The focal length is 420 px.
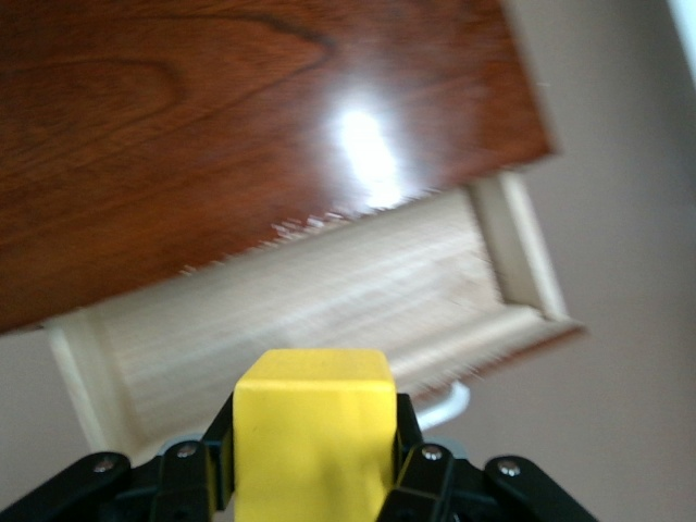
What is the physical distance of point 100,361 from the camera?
0.939 ft

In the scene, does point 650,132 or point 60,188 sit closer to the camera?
point 60,188

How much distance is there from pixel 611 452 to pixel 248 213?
50.4 cm

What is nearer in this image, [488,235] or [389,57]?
[389,57]

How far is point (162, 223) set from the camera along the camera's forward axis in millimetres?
230

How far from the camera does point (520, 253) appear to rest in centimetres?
31.4

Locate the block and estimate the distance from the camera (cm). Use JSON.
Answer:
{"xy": [317, 436], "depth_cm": 12.9}

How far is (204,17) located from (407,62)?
0.384 feet

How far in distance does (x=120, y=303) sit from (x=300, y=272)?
13.5cm

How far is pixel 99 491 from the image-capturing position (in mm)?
100

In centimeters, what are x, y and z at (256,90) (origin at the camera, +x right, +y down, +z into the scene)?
(-5.3, -9.7, 23.6)

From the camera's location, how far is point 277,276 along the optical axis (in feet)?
1.070

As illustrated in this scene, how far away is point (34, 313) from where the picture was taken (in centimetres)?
22.1

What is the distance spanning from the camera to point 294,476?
0.418 ft

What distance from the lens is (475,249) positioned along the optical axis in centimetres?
34.9

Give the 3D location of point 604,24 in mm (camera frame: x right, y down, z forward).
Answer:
(280, -264, 461)

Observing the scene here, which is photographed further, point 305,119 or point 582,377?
point 582,377

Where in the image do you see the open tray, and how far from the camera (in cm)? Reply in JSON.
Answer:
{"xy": [327, 315], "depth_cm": 33.1}

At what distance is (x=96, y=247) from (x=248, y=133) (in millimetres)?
103
